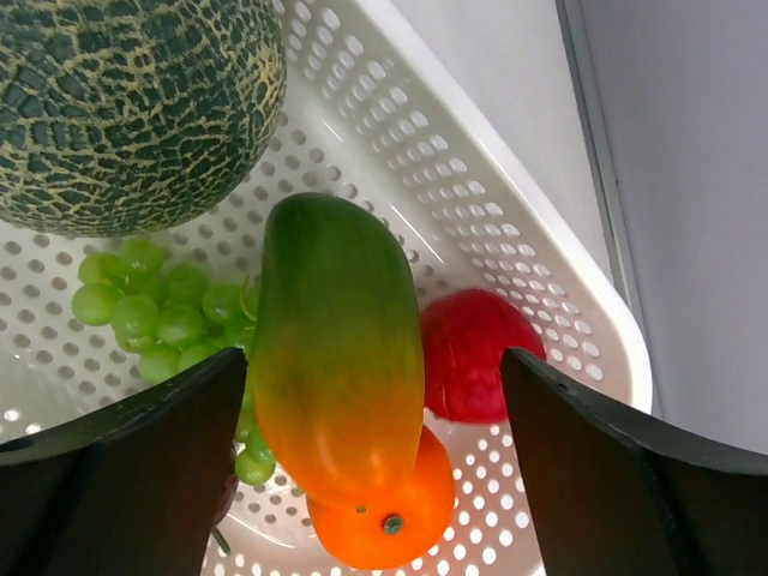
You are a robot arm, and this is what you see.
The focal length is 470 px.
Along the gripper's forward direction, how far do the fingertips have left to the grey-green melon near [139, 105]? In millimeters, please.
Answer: Approx. 29 mm.
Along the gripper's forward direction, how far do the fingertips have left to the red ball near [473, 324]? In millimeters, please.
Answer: Approx. 46 mm.
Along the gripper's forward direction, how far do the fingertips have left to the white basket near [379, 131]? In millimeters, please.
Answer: Approx. 107 mm.
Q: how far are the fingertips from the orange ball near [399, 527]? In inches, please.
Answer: Approx. 4.4 in.
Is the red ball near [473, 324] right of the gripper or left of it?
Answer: Right.
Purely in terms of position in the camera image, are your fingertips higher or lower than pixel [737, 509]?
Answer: Higher.
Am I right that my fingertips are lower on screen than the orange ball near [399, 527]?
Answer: No.
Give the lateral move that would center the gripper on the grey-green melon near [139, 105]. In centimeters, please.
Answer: 5.7 cm to the left.
